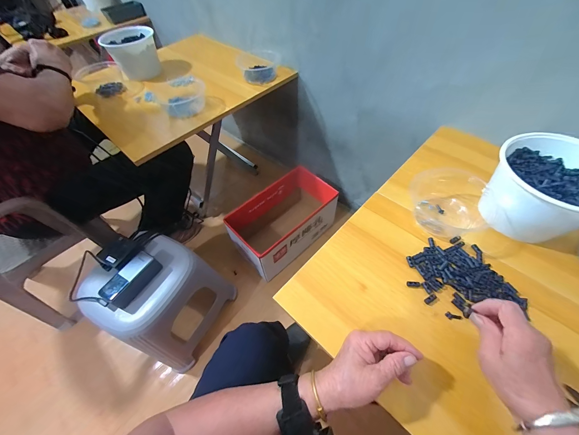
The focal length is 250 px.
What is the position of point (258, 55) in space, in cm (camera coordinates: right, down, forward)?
(-11.2, -58.2, 88.6)

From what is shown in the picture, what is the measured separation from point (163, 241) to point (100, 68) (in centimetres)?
72.0

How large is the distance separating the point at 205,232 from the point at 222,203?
0.202m

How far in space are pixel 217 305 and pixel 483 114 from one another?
2.780 ft

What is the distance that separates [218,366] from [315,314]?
0.574 feet

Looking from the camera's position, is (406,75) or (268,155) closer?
(406,75)

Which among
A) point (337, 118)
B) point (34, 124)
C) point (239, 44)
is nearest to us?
point (34, 124)

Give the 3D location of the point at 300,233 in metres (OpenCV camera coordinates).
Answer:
(0.037, 0.056, 0.845)

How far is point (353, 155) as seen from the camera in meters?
0.862

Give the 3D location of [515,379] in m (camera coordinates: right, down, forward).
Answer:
(0.215, 0.154, 0.234)

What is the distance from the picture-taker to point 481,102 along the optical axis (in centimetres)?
53.3

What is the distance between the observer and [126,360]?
76.6cm

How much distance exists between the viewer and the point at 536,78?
466mm

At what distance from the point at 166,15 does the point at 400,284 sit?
163.2cm

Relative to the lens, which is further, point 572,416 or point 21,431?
point 21,431

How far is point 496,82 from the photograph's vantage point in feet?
1.650

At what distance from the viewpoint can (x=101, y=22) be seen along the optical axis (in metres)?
1.270

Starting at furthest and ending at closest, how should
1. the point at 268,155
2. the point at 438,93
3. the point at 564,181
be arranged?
the point at 268,155, the point at 438,93, the point at 564,181

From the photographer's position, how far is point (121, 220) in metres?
1.059

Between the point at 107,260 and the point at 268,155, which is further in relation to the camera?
the point at 268,155

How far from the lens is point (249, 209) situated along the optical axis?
89.3cm

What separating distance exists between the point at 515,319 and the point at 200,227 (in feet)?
3.311

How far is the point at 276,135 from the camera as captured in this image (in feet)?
4.117
